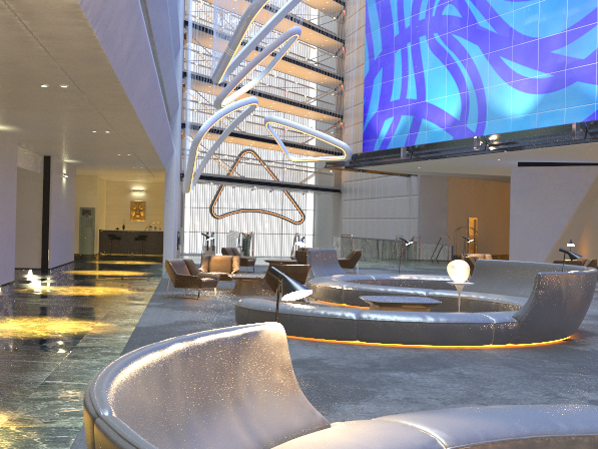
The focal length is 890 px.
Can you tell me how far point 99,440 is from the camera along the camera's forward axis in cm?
241

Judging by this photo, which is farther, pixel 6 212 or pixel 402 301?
pixel 6 212

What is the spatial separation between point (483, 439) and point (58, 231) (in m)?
24.3

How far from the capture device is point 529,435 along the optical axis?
17.4 ft

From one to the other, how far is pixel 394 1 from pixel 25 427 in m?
36.3

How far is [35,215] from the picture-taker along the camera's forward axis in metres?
26.3

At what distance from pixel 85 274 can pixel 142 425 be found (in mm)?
21779

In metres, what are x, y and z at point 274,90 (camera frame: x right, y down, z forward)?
(-1.45, -7.99, 53.07)

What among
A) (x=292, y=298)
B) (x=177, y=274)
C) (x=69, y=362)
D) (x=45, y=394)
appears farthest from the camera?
(x=177, y=274)

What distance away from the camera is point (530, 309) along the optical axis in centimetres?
1181

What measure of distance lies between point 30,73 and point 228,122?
37176mm

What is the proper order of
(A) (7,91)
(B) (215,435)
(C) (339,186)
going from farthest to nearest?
(C) (339,186) > (A) (7,91) > (B) (215,435)

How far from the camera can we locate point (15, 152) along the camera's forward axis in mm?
20730

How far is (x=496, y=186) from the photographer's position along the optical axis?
52.6 meters

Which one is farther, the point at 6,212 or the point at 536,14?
the point at 536,14

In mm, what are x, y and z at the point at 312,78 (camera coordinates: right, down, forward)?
(859, -9929, 60687)

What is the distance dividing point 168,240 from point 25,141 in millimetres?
10877

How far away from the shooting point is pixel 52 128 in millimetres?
18524

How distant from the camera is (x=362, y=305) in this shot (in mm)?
16596

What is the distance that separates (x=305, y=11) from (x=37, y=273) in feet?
118

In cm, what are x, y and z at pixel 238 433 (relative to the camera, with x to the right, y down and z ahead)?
(-30, 104, 442)

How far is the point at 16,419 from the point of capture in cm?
669

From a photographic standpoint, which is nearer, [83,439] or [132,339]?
[83,439]
